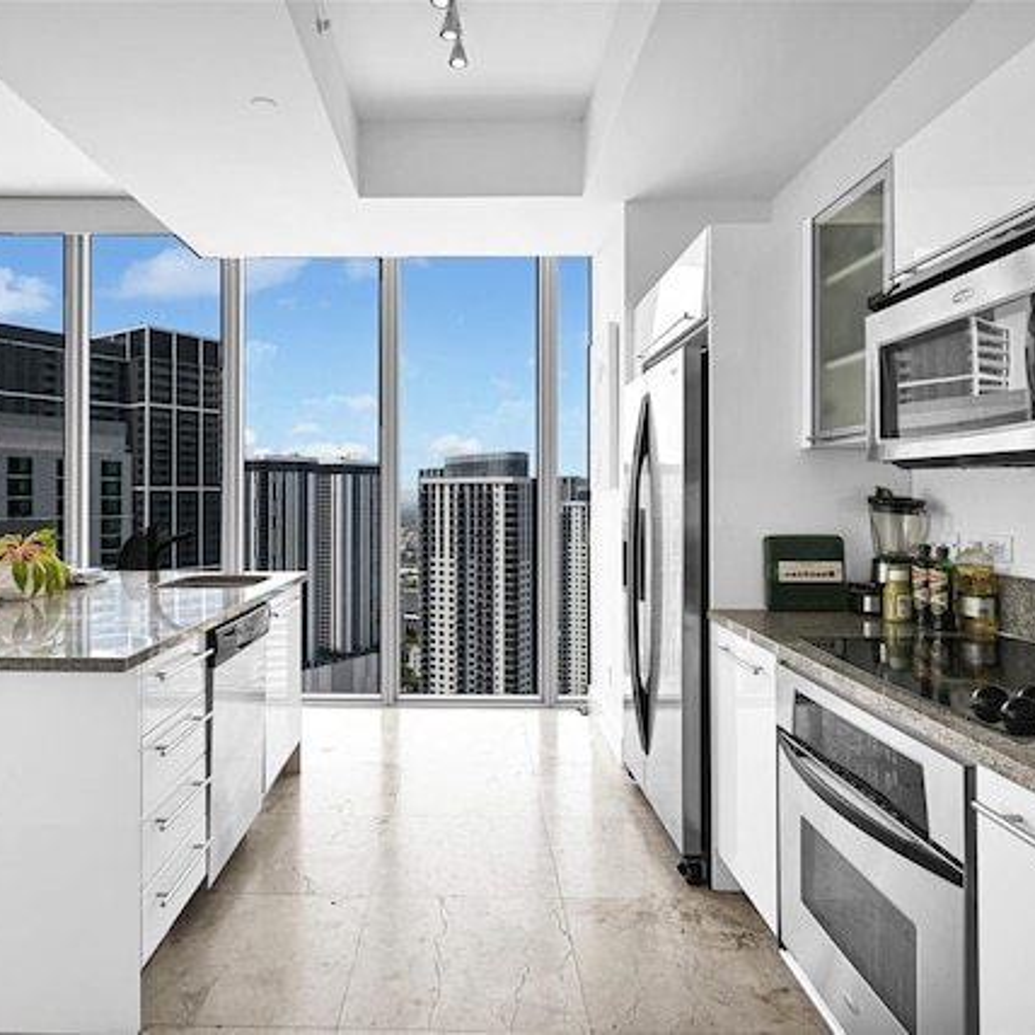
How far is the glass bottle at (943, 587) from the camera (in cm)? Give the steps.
Edge pixels: (941, 545), (941, 630)
Real size: about 23.1 cm
Apparent size = 630 - 545 = 85 px
Focal length: about 860 px
Depth = focal length * real size / apparent size = 860 * 23.1 / 85 = 233.7 cm
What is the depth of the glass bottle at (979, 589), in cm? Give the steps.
Edge pixels: (975, 542), (978, 636)
Real size: about 25.0 cm
Apparent size = sqrt((978 - 975)^2 + (636 - 542)^2) = 94 px
Depth = focal length * real size / apparent size = 860 * 25.0 / 94 = 228.7 cm
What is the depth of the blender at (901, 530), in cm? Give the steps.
Edge pixels: (872, 492), (881, 584)
Real size: about 28.5 cm
Apparent size = sqrt((881 - 872)^2 + (584 - 492)^2) = 92 px
Depth = focal length * real size / apparent size = 860 * 28.5 / 92 = 266.4 cm
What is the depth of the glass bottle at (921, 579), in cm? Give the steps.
Edge pixels: (921, 543), (921, 626)
Real size: about 23.4 cm
Apparent size = 626 - 543 = 83 px
Depth = focal length * real size / apparent size = 860 * 23.4 / 83 = 242.5 cm
